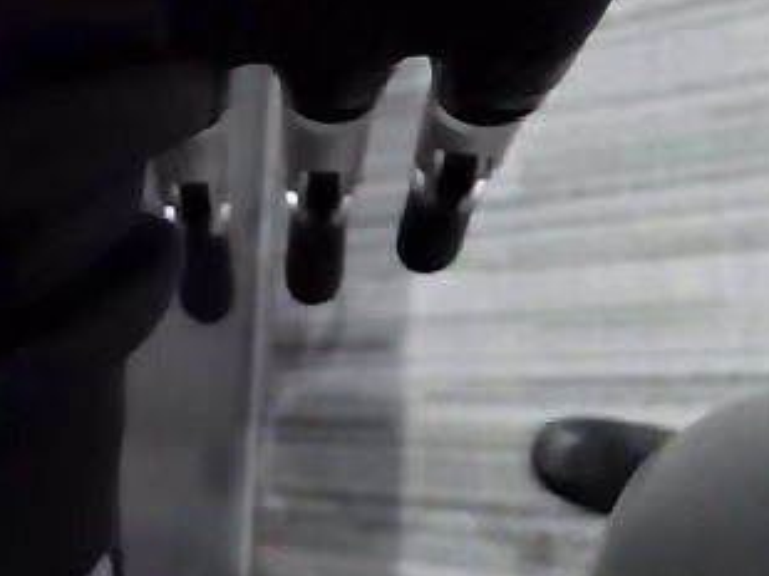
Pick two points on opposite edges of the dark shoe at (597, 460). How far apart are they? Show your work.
Physical span: about 6.6 cm
Edge pixels: (589, 509), (605, 421)
Span in pixels = sqrt((605 - 589)^2 + (509 - 421)^2) = 89 px
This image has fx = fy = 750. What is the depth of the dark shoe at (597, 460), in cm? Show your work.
Distance = focal length * physical span / span in pixels = 750 * 6.6 / 89 = 55.6 cm
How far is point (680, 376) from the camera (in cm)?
52.5
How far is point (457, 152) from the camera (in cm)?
14.5
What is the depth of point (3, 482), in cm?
6.6
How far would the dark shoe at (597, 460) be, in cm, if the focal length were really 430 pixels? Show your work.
Distance = focal length * physical span / span in pixels = 430 * 6.6 / 89 = 31.9 cm
